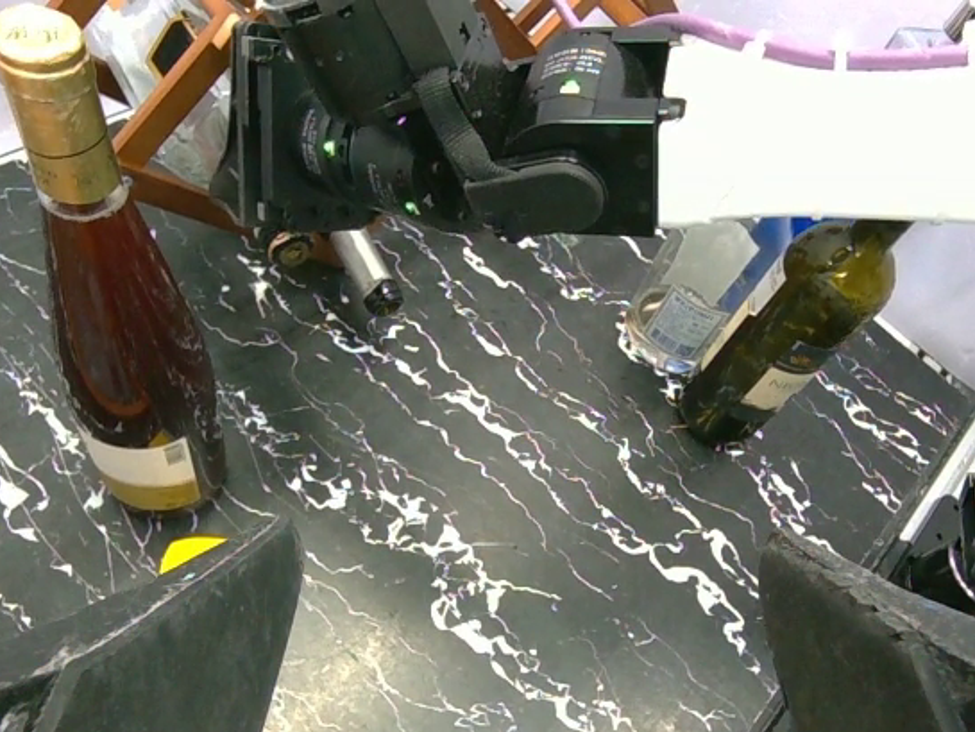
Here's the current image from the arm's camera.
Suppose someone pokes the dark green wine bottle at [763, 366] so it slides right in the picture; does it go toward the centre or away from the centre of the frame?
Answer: Away from the centre.
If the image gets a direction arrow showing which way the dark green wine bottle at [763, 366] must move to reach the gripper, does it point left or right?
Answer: Left.
